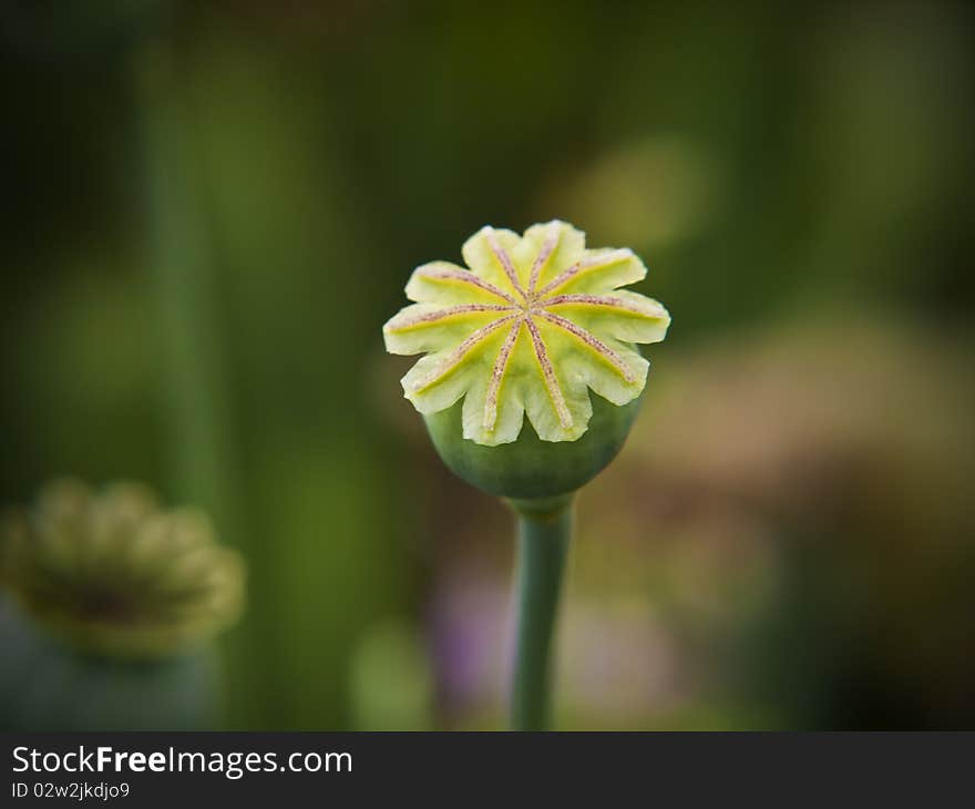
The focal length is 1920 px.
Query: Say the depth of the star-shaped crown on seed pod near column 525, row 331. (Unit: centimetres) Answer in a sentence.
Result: The depth of the star-shaped crown on seed pod near column 525, row 331 is 16.0 centimetres.
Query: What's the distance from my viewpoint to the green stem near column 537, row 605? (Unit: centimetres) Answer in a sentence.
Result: From the viewpoint of this photo, the green stem near column 537, row 605 is 16.0 centimetres away.
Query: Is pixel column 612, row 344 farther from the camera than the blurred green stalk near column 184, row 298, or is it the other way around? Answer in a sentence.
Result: Of pixel column 612, row 344 and the blurred green stalk near column 184, row 298, the camera is farther from the blurred green stalk near column 184, row 298.
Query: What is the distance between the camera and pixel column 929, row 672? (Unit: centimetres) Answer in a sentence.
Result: From where the picture was taken, pixel column 929, row 672 is about 31.3 centimetres away.
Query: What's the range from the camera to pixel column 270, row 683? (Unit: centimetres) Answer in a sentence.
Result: The estimated depth of pixel column 270, row 683 from the camera is 29.5 centimetres.
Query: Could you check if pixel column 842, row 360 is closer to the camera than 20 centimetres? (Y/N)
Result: N
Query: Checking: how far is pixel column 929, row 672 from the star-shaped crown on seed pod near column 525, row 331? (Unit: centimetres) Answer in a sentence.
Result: The 3D distance between pixel column 929, row 672 and the star-shaped crown on seed pod near column 525, row 331 comes to 17.5 centimetres.
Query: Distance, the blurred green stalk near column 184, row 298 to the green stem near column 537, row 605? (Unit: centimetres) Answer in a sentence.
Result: The blurred green stalk near column 184, row 298 and the green stem near column 537, row 605 sit about 10.9 centimetres from each other.
